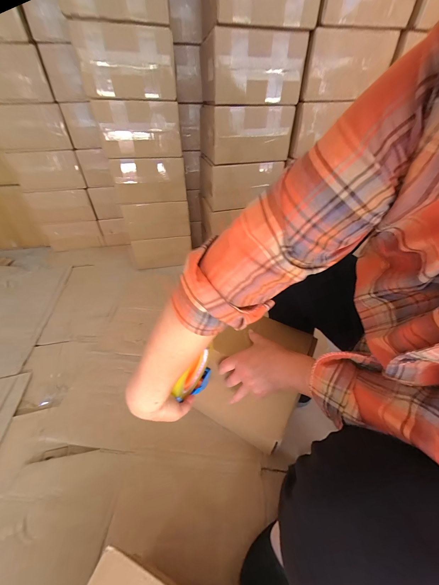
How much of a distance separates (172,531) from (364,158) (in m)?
0.632

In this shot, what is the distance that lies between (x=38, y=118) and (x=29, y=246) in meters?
0.639

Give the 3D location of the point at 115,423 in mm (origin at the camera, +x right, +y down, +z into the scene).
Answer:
(-258, 323, 573)

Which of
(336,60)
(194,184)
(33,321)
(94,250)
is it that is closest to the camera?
(336,60)

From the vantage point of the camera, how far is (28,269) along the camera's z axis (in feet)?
3.594

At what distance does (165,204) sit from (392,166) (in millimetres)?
882

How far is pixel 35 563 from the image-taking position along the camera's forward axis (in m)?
0.416

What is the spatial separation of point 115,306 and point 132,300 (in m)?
0.065

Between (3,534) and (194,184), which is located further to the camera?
(194,184)

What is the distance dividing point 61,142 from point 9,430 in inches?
41.49

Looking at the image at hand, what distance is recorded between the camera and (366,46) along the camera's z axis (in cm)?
68.9

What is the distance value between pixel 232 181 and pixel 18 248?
121.4 centimetres

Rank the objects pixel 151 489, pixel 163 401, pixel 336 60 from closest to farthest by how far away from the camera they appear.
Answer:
pixel 163 401, pixel 151 489, pixel 336 60

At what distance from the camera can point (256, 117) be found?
0.719 metres

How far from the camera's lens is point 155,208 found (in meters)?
0.925

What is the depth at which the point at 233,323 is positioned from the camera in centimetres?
22.8

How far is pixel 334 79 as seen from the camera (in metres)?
0.724

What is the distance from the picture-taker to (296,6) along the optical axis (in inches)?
24.55

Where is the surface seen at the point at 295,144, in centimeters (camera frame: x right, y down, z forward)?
(26.1, -50.7, 79.7)

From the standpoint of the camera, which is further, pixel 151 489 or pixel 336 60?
pixel 336 60

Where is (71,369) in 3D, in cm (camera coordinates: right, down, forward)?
(-44.7, 23.2, 69.9)

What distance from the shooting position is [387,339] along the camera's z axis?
0.232m

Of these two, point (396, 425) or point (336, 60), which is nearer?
point (396, 425)
